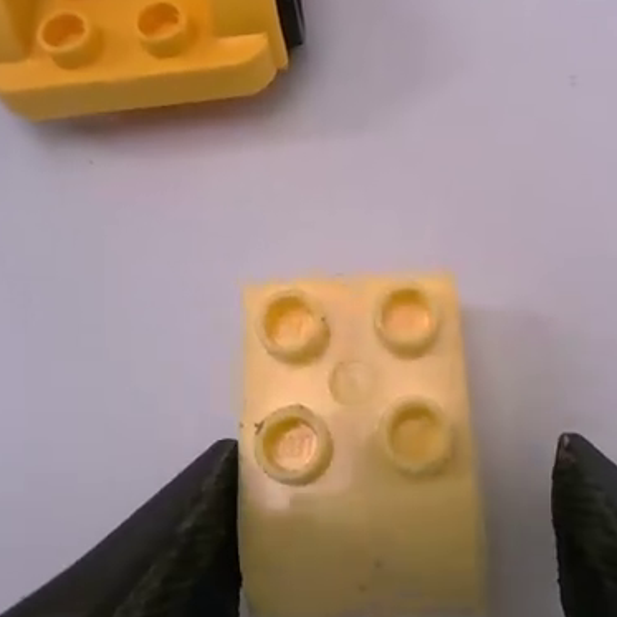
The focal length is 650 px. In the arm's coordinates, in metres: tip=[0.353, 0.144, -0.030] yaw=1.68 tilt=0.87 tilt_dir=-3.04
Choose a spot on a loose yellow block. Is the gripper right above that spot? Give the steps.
Loose yellow block: pixel (363, 543)
Going straight down, the gripper lands at: (402, 473)
Error right in the picture ≈ -0.005 m
Error up in the picture ≈ -0.009 m
Picture right, in the arm's axes = (cos(yaw), sin(yaw)) = (cos(1.68), sin(1.68)) = (-0.109, 0.994)
Picture up, in the arm's axes = (-sin(yaw), cos(yaw)) = (-0.994, -0.109)
Move = error right × picture right + error up × picture up = -0.005 × (-0.109, 0.994) + (-0.009) × (-0.994, -0.109) = (0.009, -0.004) m
New position = tip + move = (0.353, 0.144) + (0.009, -0.004) = (0.362, 0.140) m
Distance to move = √(0.009² + (-0.004)²) = 0.010 m
Lined up (within 0.02 m)? 0.010 < 0.02, so yes
